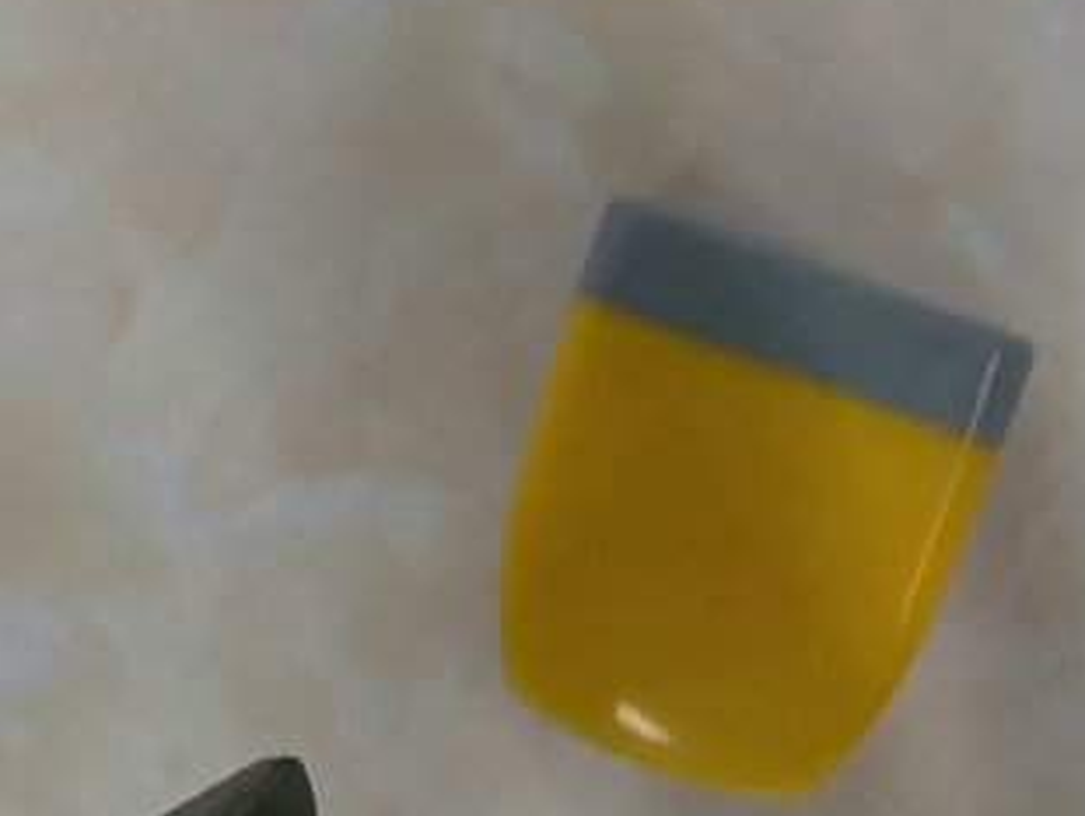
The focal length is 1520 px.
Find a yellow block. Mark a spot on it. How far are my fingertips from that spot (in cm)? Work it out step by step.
Where the fingertips would meet: at (713, 787), depth ≈ 14.9 cm
Yellow block: at (750, 516), depth ≈ 14.4 cm
Forward = object depth - fingertip depth = 14.4 - 14.9 = -0.5 cm
Right of the fingertips ≈ 0.4 cm
Down from the fingertips ≈ -2.6 cm
Distance = sqrt(forward^2 + right^2 + down^2) = sqrt((-0.5)^2 + 0.4^2 + (-2.6)^2) = 2.7 cm
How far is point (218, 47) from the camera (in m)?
0.163
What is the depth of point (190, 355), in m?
0.169
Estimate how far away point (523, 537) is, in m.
0.149
